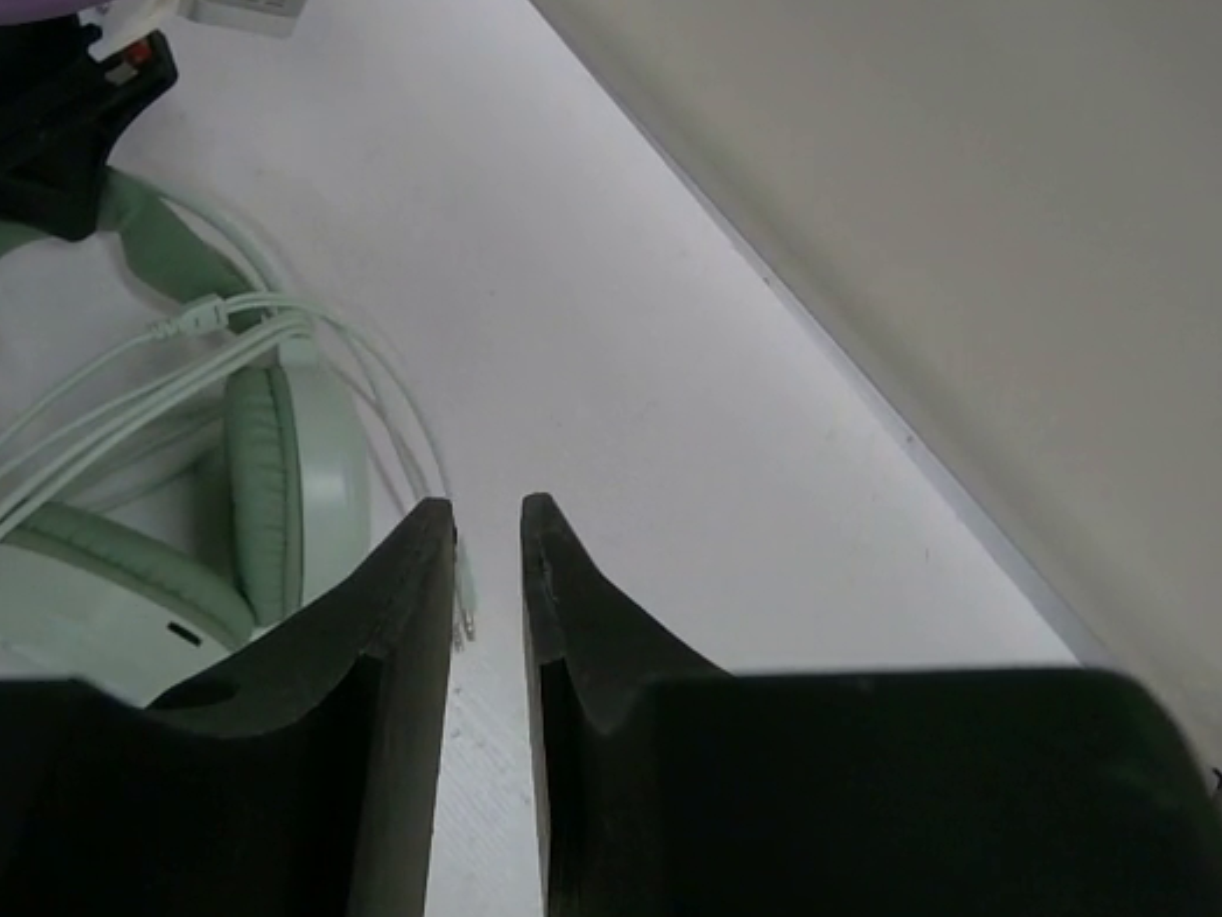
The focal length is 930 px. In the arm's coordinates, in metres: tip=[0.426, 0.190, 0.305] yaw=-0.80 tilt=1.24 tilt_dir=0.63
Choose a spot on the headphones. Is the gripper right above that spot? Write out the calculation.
Headphones: at (15, 558)
Going straight down, the gripper lands at: (280, 648)
Gap right in the picture ≈ -0.096 m
Gap up in the picture ≈ 0.021 m
Picture right, in the arm's axes = (cos(yaw), sin(yaw)) = (cos(-0.80), sin(-0.80)) = (0.697, -0.717)
Picture up, in the arm's axes = (-sin(yaw), cos(yaw)) = (0.717, 0.697)
Move = gap right * picture right + gap up * picture up = -0.096 * (0.697, -0.717) + 0.021 * (0.717, 0.697) = (-0.052, 0.083) m
Target = tip + move = (0.426, 0.190) + (-0.052, 0.083) = (0.374, 0.273) m
Length of the move = sqrt((-0.052)^2 + 0.083^2) = 0.098 m
Lined up (within 0.02 m)? 0.098 >= 0.02, so no
